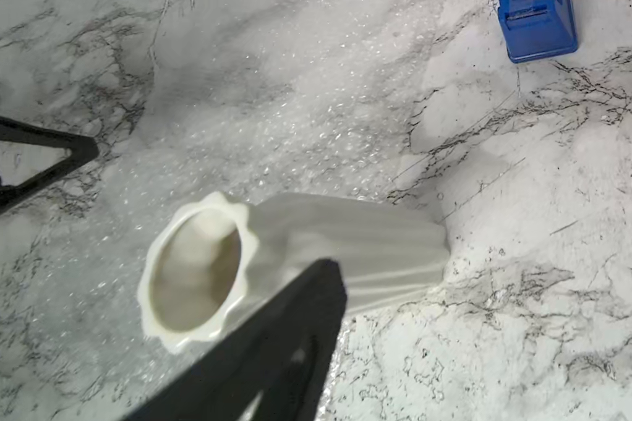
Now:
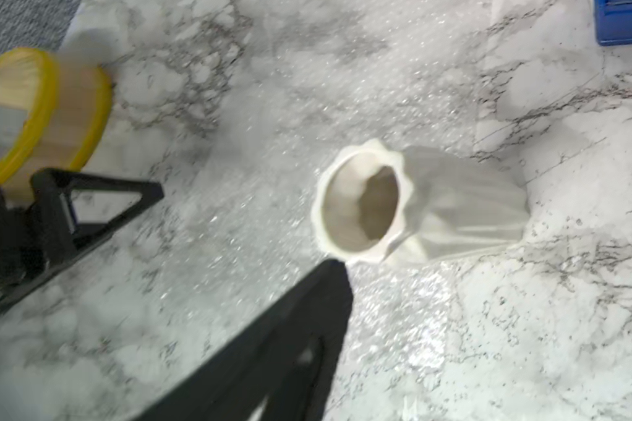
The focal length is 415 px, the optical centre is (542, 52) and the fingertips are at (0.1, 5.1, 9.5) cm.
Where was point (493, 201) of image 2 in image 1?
[403, 243]
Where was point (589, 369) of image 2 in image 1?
[520, 414]
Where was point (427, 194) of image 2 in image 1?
[283, 248]
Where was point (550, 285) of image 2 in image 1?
[475, 327]
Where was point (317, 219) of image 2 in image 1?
[143, 297]
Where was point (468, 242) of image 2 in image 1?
[372, 292]
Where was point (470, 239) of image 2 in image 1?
[374, 289]
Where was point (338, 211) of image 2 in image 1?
[179, 282]
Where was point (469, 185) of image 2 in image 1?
[370, 230]
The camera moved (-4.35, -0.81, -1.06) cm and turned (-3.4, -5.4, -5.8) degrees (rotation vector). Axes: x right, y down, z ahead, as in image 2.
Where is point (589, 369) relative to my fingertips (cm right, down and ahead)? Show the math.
In image 1: (520, 414)
Lens distortion: small
Without the rotation = (520, 414) rotated by (3.4, 5.4, 5.8) degrees = (526, 369)
Shift in x = 526 - 589 = -63 px
Pixels from centre = 526 - 542 = -16 px
Depth = (focal length * move right - pixels from centre * move ahead) / shift = (415 * (-4.35) - (-16) * (-1.06)) / (-63) = (-1805.25 - 16.96) / (-63) = -1822.21 / (-63) = 28.9 cm
Right of the camera ≈ 3.3 cm
Down from the camera ≈ 20.6 cm
From the fingertips = (right, down, depth) - fingertips = (3.3, 20.6, 28.9) - (0.1, 5.1, 9.5) = (3.2, 15.5, 19.4) cm
Between the fingers? no
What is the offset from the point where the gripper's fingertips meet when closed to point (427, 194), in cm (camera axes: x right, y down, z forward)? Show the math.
In image 1: (283, 248)
Lens distortion: small
Without the rotation = (283, 248) rotated by (3.4, 5.4, 5.8) degrees = (324, 186)
Shift in x = 324 - 427 = -103 px
Pixels from centre = 324 - 542 = -218 px
Depth = (focal length * move right - pixels from centre * move ahead) / shift = (415 * (-4.35) - (-218) * (-1.06)) / (-103) = (-1805.25 - 231.08) / (-103) = -2036.33 / (-103) = 19.8 cm
Right of the camera ≈ -5.5 cm
Down from the camera ≈ 6.3 cm
From the fingertips = (right, down, depth) - fingertips = (-5.5, 6.3, 19.8) - (0.1, 5.1, 9.5) = (-5.6, 1.2, 10.3) cm
Between the fingers? no
